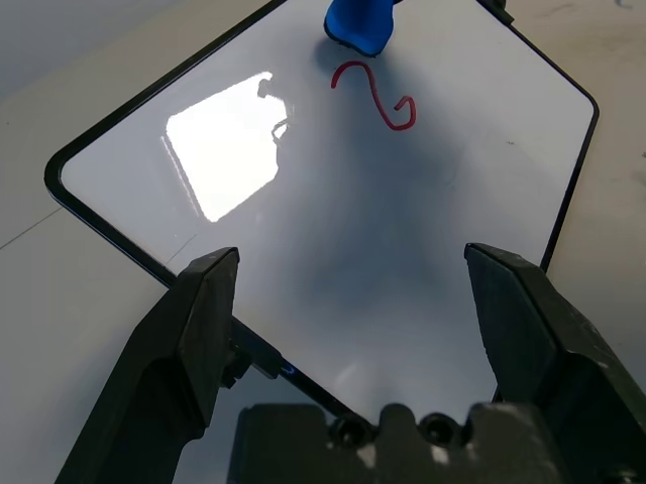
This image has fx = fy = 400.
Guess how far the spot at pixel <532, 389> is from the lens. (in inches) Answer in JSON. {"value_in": 3.3}
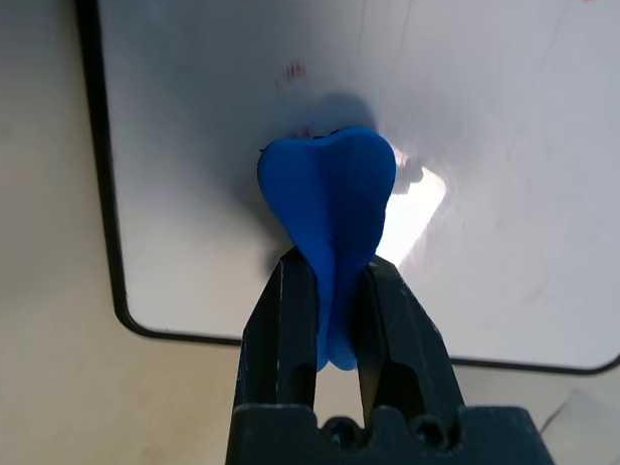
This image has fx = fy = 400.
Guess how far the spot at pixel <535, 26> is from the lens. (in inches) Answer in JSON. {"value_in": 4.1}
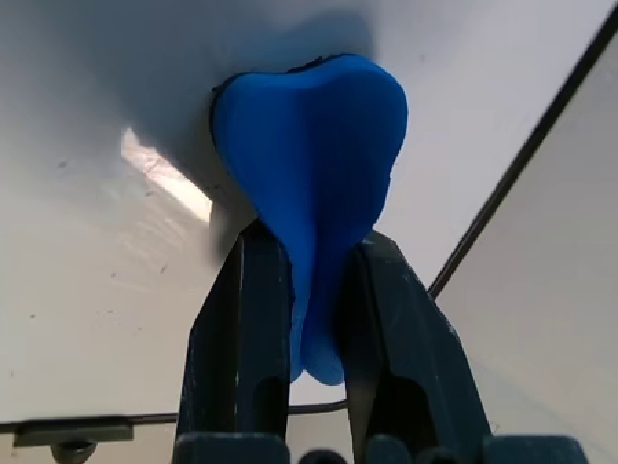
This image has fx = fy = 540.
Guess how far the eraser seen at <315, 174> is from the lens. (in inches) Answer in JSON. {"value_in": 4.1}
